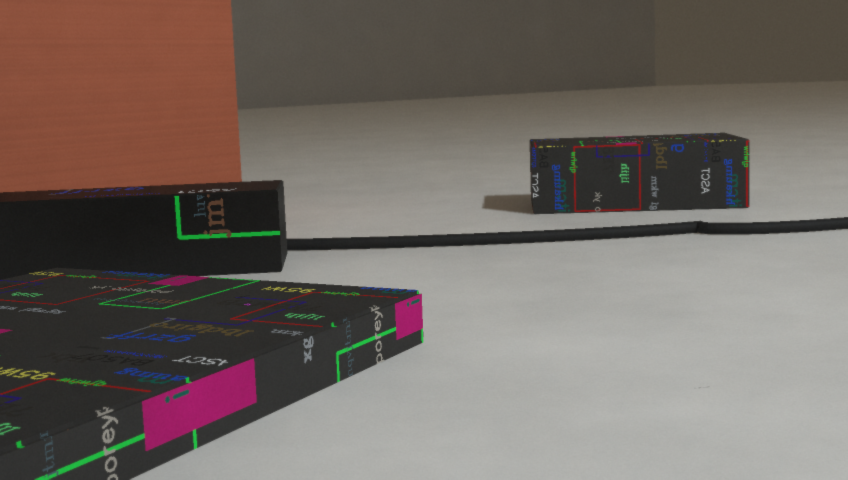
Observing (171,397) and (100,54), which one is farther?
(100,54)

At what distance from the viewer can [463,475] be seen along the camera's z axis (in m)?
0.226

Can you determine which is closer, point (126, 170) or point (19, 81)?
point (19, 81)

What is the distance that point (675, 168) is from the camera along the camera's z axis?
634 millimetres

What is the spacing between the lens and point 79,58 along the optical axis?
26.03 inches

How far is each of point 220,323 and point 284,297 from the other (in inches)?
1.43

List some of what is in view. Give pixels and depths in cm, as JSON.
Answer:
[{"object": "box", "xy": [639, 173], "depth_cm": 63.6}]

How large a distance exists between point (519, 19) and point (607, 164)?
429.3 cm

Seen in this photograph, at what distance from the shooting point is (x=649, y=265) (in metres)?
0.461

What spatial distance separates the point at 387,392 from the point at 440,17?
4301mm

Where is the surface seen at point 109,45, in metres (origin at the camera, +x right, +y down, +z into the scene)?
(-0.188, -0.116, 0.676)

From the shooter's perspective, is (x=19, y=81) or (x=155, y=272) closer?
(x=155, y=272)

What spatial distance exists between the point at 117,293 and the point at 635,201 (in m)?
0.359

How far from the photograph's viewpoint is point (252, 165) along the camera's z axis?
3.694 feet

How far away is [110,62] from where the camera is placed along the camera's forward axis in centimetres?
67.8

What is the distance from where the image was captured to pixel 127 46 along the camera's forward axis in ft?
2.251

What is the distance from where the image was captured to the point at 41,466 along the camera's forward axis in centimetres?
21.0

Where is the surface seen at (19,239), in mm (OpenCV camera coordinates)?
(-168, 0, 469)
